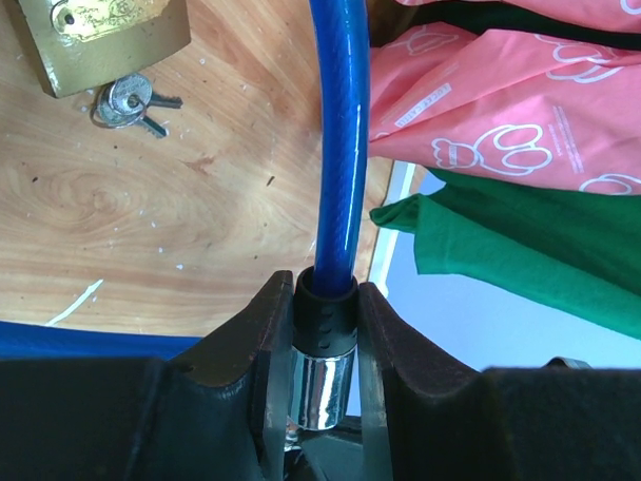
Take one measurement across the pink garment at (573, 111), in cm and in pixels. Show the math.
True size ≈ 8.0 cm
Endpoints: (561, 188), (585, 43)
Apparent size = √((585 − 561)² + (188 − 43)²) = 147 px
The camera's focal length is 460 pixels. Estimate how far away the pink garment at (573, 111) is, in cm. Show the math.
Distance from the camera = focal length × true size ÷ apparent size = 460 × 8.0 ÷ 147 = 25.0 cm
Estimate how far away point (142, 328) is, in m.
0.29
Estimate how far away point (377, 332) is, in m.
0.10
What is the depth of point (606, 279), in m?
0.28
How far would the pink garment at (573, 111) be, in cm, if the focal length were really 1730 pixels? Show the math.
Distance from the camera = focal length × true size ÷ apparent size = 1730 × 8.0 ÷ 147 = 94.1 cm
